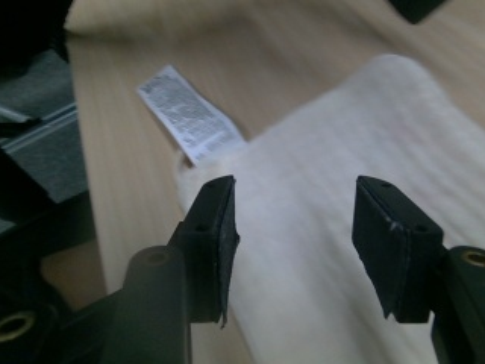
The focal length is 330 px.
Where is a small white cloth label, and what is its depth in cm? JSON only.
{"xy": [188, 126], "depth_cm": 18.8}
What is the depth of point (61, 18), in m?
0.267
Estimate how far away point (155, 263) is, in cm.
6.5
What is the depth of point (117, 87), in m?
0.218
